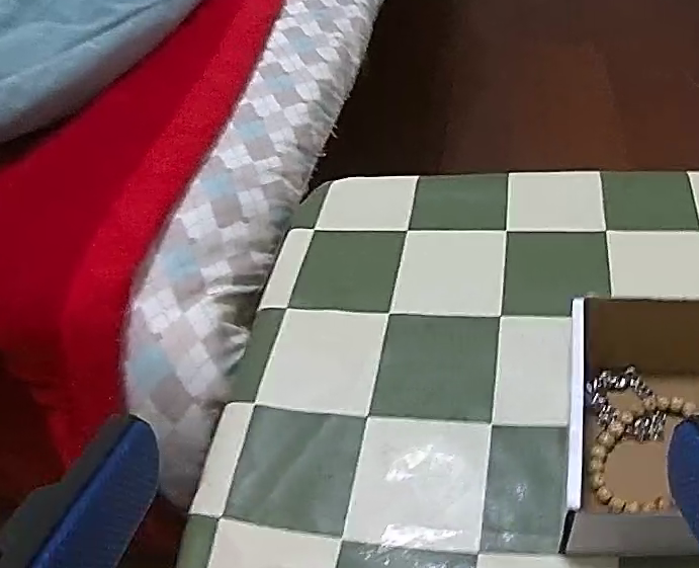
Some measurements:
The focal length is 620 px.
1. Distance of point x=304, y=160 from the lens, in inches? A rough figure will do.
Approx. 24 in.
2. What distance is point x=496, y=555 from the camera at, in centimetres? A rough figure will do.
Approx. 30 cm.
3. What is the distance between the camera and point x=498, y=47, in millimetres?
Approx. 1469 mm.
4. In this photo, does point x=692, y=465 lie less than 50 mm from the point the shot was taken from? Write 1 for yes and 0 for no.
0
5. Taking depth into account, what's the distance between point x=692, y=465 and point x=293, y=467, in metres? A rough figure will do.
Approx. 0.29 m.
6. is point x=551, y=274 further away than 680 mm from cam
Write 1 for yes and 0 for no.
0
